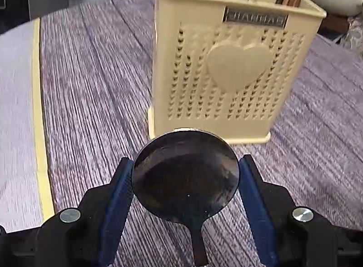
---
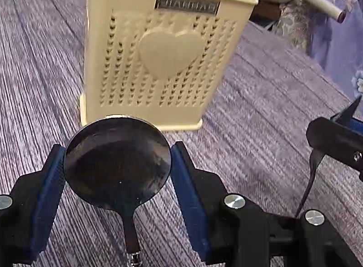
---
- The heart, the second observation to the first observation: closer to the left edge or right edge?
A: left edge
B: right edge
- B
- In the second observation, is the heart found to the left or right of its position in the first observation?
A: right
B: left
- B
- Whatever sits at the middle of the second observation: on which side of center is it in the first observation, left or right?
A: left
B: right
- B
